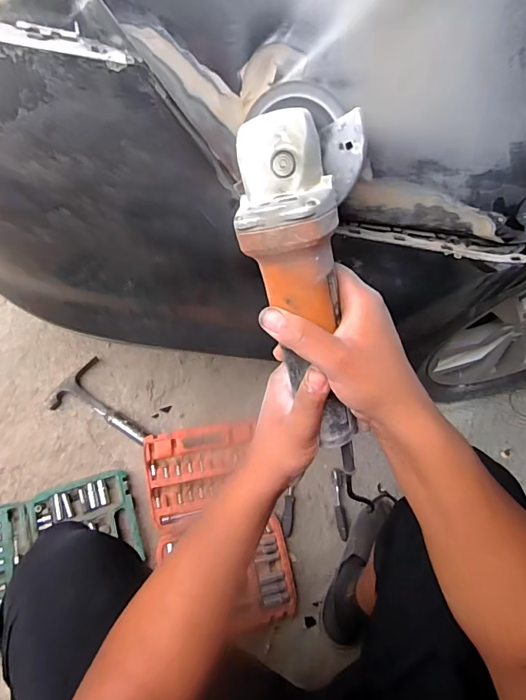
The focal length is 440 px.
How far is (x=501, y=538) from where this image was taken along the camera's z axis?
346mm

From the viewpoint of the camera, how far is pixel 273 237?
0.308 m

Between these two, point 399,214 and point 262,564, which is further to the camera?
point 262,564

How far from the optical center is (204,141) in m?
0.374

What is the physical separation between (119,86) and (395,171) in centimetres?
25.0

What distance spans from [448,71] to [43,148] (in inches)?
13.63

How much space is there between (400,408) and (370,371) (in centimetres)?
4.0

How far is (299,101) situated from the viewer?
343 mm

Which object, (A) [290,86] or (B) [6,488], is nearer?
(A) [290,86]

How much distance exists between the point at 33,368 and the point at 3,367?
0.064 m

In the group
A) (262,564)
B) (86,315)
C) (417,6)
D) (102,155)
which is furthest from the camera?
(262,564)

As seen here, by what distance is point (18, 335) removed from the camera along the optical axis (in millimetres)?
1047

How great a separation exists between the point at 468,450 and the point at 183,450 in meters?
0.666

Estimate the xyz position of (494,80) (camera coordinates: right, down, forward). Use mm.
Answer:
(192, -224, 362)

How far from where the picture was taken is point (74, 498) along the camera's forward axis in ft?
2.871

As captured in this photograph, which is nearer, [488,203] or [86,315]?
[488,203]

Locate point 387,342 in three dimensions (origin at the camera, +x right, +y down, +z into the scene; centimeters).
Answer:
(9.8, -0.6, 34.5)

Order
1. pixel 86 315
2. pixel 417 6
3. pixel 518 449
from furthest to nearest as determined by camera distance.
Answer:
pixel 518 449 → pixel 86 315 → pixel 417 6

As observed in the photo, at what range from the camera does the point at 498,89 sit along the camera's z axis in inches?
14.47

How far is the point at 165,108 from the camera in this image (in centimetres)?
35.0

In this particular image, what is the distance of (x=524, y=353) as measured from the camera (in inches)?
38.27

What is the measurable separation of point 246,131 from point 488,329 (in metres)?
0.662

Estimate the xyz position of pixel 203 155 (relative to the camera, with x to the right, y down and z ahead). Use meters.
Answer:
(-0.052, -0.170, 0.381)
